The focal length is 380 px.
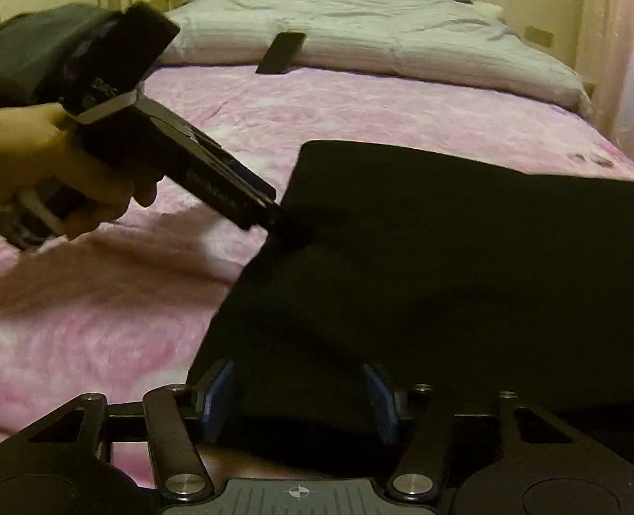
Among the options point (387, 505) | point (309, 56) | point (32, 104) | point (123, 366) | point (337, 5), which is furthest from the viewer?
point (337, 5)

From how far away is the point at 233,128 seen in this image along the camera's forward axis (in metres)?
0.52

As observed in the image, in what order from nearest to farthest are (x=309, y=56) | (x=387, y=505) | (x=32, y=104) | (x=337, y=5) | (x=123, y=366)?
(x=387, y=505) → (x=123, y=366) → (x=32, y=104) → (x=309, y=56) → (x=337, y=5)

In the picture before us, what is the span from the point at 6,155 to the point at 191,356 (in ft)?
0.56

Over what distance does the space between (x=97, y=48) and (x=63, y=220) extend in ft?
0.38

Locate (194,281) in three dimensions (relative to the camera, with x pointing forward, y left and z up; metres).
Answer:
(0.255, 0.082, -0.015)

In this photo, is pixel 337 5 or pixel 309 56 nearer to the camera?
pixel 309 56

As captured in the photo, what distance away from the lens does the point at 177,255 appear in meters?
0.27

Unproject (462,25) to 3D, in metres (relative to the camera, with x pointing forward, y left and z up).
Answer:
(1.157, -0.532, 0.840)

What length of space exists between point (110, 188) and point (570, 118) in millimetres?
970

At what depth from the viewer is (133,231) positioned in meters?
0.29

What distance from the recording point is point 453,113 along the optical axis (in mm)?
643

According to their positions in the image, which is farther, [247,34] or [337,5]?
[337,5]

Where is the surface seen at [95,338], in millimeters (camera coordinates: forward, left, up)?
(207, 134, -48)

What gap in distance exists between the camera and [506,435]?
6.8cm

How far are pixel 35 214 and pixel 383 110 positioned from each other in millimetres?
554

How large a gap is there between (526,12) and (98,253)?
2610 mm

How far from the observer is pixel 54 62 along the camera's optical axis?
56.8 cm

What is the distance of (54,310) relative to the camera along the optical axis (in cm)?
22.1

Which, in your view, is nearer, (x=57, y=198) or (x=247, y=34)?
(x=57, y=198)

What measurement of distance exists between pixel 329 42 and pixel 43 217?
33.43 inches

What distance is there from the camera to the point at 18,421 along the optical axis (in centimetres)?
15.3

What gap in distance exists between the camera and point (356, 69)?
34.84 inches
